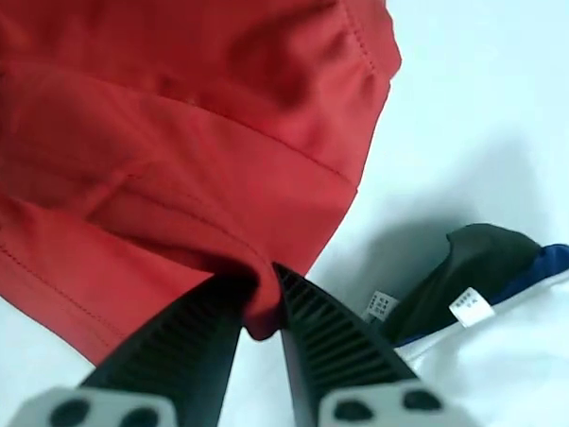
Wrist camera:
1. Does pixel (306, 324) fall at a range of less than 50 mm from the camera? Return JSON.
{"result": false}
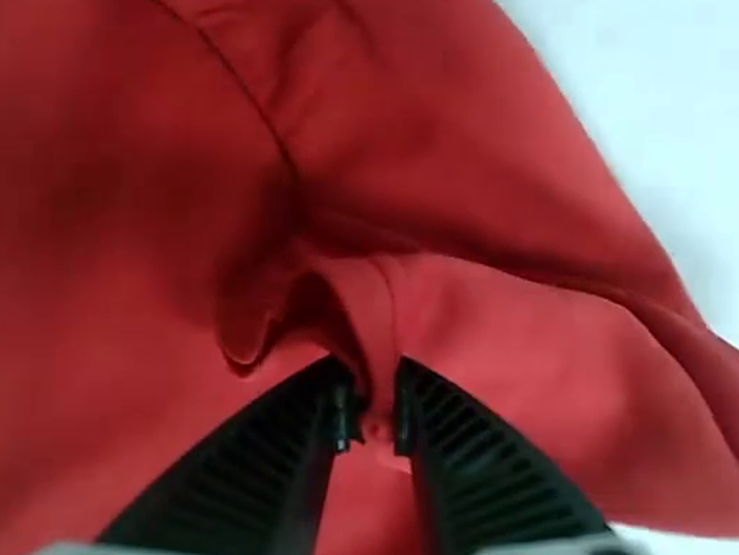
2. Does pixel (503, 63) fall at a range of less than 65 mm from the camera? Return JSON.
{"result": false}
